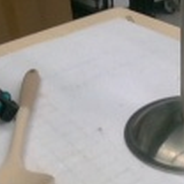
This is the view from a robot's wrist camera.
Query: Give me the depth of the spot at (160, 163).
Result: 39.0 cm
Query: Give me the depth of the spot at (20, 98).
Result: 53.3 cm
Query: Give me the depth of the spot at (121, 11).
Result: 83.5 cm
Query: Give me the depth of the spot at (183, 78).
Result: 40.0 cm
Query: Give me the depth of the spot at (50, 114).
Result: 50.3 cm
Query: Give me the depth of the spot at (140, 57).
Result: 61.6 cm
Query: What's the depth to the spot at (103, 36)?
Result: 71.2 cm
